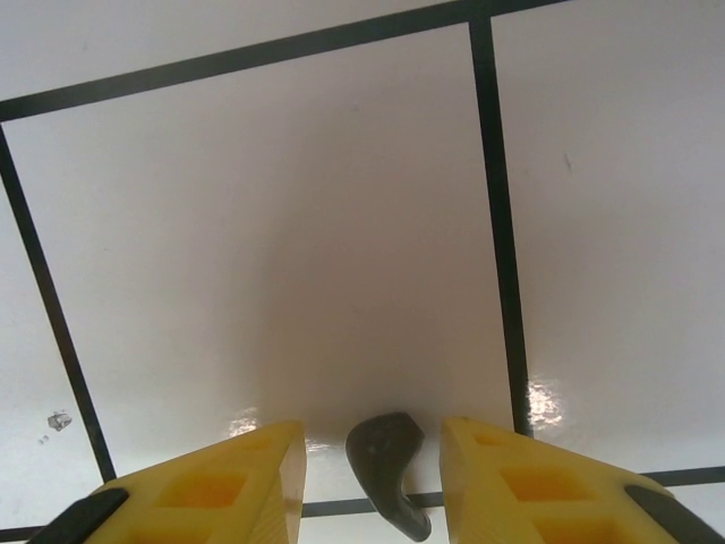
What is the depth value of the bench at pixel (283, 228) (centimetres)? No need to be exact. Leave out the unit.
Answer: 9
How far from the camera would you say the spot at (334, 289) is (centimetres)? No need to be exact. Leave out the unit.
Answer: 9
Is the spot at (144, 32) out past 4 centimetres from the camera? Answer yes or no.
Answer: Yes.
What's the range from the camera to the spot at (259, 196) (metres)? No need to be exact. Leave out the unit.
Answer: 0.09
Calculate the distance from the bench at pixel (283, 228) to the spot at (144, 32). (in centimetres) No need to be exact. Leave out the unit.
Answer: 5
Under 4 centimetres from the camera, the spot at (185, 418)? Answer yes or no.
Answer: No.
